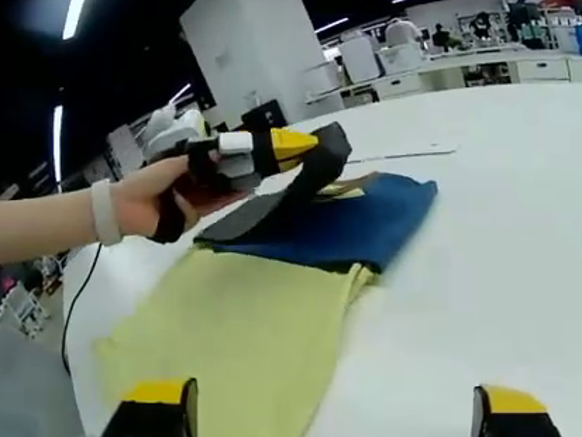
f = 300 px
How far is pixel (536, 179) from me, looking through this camera?
Approximately 24.1 cm.
Which is further off, the blue-and-yellow garment at pixel (288, 293) or pixel (400, 327)?
The blue-and-yellow garment at pixel (288, 293).
Quick one: depth of pixel (440, 298)?
Approximately 18.3 cm.
How much distance separates the camera from pixel (489, 333)?
Approximately 13.9 cm.
What distance separates pixel (250, 427) from the camera?
Approximately 15.6 cm.
Camera distance of pixel (226, 413)?
Approximately 17.3 cm.
Checking: how far is pixel (299, 410) from my camera right now?
Approximately 15.4 cm.
What's the straight distance from pixel (536, 179) over to the blue-and-yellow garment at pixel (288, 293)?
Approximately 29.3 cm.
